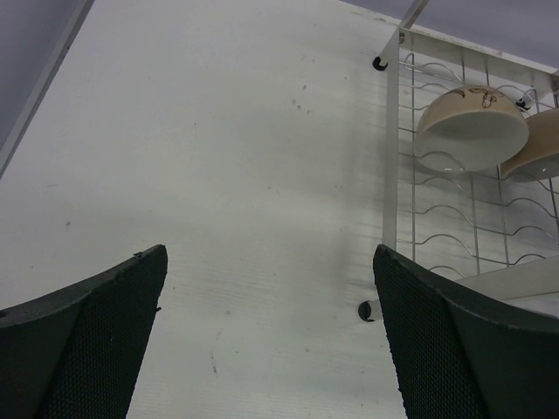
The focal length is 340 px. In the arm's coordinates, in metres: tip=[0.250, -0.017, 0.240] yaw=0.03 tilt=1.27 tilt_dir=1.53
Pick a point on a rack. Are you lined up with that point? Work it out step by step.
Rack: pixel (466, 224)
Where the gripper would land if lowered straight down: (231, 323)
Offset right in the picture ≈ 0.270 m
Offset up in the picture ≈ 0.112 m
Picture right, in the arm's axes = (cos(yaw), sin(yaw)) = (cos(0.03), sin(0.03)) = (1.000, 0.030)
Picture up, in the arm's axes = (-sin(yaw), cos(yaw)) = (-0.030, 1.000)
Move = offset right × picture right + offset up × picture up = 0.270 × (1.000, 0.030) + 0.112 × (-0.030, 1.000) = (0.267, 0.120) m
Target = tip + move = (0.250, -0.017) + (0.267, 0.120) = (0.517, 0.103) m
Distance to move = √(0.267² + 0.120²) = 0.293 m
Lined up (within 0.02 m)? 0.293 ≥ 0.02, so no
